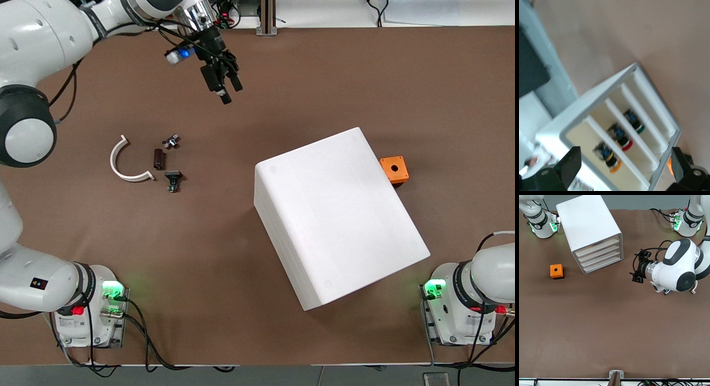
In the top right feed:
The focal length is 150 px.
is the red-capped button @ [620, 139] more right than the gripper fingers
No.
Is the green-capped button @ [635, 122] less than 20 centimeters from the gripper's fingertips?
No.
With 50 centimeters more along my pointing direction, would I still be short of the red-capped button @ [620, 139]?
No.
